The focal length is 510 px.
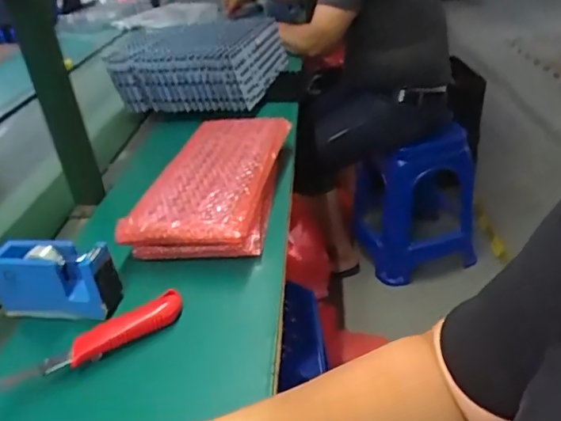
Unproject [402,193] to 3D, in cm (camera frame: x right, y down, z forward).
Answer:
(37.7, -5.3, 156.2)

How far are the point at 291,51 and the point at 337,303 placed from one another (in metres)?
0.812

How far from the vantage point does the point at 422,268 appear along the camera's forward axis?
1654mm

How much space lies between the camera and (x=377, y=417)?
0.348 m

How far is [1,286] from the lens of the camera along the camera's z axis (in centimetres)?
56.8

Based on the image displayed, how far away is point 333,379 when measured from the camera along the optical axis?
0.367 meters

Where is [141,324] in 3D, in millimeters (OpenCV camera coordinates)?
(-146, 120, 532)

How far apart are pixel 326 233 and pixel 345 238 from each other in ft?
0.292

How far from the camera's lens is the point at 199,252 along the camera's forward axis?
639 millimetres

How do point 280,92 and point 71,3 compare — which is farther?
point 71,3

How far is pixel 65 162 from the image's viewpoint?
75.8 centimetres

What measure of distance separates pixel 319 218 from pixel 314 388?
1.314 meters

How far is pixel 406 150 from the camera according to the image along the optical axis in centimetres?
151.2

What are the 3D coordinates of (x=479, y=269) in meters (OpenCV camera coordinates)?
(0.683, 0.202, 1.737)

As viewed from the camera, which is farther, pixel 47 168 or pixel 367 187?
pixel 367 187

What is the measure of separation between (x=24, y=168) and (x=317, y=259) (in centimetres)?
93.6

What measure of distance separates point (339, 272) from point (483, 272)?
501 mm

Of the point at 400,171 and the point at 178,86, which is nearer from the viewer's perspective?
the point at 178,86

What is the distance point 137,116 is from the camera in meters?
1.157

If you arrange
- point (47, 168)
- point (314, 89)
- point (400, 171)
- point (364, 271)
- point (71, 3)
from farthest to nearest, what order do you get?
1. point (71, 3)
2. point (364, 271)
3. point (400, 171)
4. point (314, 89)
5. point (47, 168)

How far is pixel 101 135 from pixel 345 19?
27.85 inches

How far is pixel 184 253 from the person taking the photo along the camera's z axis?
64.3 centimetres

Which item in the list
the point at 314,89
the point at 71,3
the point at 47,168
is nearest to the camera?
the point at 47,168
